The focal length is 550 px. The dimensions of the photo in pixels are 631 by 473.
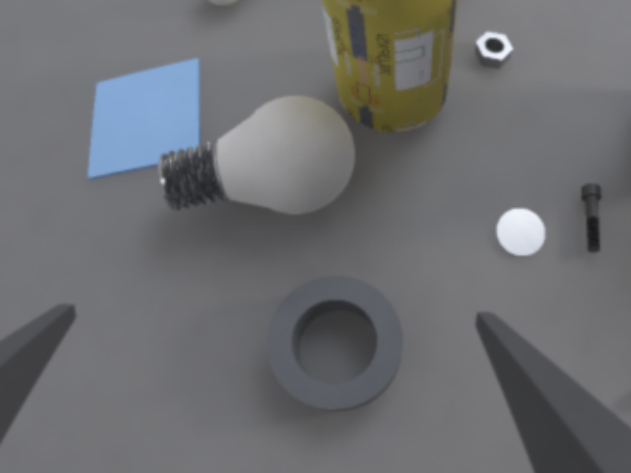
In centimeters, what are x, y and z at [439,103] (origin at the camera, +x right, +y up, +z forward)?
(5.6, 6.0, 23.9)

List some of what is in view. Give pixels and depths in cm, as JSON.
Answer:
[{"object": "bolt", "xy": [592, 215], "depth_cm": 21.5}, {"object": "coin", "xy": [520, 232], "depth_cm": 22.3}, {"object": "tile", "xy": [144, 119], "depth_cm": 26.9}, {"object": "nut", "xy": [496, 43], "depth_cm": 25.5}, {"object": "bulb", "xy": [266, 160], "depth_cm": 20.3}]

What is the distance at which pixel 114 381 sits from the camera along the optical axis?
226mm

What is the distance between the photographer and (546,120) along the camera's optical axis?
24.1 cm

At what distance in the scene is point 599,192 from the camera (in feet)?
0.71

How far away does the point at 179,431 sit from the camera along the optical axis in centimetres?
21.5

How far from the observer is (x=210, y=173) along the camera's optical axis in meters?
0.22

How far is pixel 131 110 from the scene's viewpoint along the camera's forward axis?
0.27 m

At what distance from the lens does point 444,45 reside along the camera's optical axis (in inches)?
7.87

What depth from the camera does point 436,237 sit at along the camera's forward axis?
0.23 m
